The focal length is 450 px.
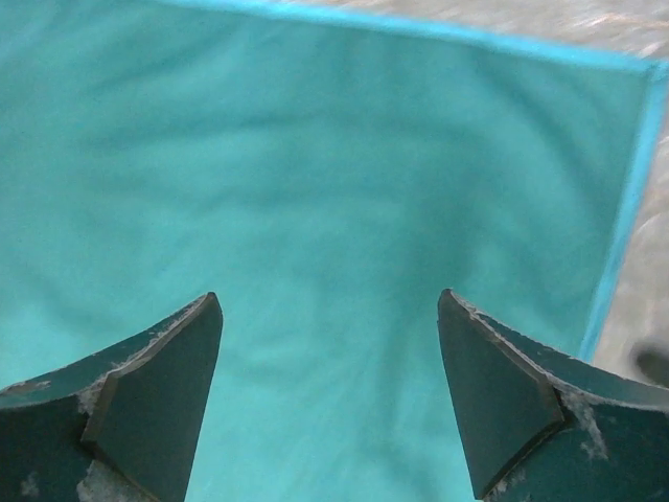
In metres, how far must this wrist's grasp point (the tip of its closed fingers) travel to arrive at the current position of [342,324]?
0.134

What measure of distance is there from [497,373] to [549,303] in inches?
7.38

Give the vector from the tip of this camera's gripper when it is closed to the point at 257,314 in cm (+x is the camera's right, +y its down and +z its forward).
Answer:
(-4.7, 2.3, 14.0)

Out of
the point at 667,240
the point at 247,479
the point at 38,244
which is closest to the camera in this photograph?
the point at 667,240

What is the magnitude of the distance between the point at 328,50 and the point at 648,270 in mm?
229

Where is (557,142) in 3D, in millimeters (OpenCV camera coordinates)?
(130, -63, 262)

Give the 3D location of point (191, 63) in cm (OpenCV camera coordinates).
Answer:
(-9.4, -12.4, 29.7)

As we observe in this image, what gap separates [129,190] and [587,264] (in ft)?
0.957

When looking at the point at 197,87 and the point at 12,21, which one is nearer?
the point at 197,87

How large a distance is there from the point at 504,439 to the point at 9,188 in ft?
1.173

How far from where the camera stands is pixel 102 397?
0.244 ft

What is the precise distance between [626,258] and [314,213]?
0.183m

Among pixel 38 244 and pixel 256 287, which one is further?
pixel 38 244

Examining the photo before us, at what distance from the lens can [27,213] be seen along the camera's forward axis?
31.5 centimetres

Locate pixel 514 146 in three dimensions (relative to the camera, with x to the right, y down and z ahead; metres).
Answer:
(0.106, -0.061, 0.265)

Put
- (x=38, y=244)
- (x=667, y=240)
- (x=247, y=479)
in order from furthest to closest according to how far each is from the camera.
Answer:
1. (x=38, y=244)
2. (x=247, y=479)
3. (x=667, y=240)

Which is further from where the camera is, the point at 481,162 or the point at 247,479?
the point at 247,479

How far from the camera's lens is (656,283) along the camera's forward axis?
0.253m

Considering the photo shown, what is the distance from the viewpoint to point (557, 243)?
0.262m

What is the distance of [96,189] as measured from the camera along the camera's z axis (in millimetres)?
307

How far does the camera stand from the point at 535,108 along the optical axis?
0.264 m

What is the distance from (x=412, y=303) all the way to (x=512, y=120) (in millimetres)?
123

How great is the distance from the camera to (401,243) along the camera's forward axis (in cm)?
27.5

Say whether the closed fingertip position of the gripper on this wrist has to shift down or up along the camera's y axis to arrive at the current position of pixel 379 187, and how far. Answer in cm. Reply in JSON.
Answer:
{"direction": "up", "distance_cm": 5.6}

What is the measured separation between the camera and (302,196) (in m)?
0.285

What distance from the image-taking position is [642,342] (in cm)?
25.4

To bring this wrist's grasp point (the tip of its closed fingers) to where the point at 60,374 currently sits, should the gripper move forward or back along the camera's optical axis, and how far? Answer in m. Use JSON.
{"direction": "back", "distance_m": 0.065}
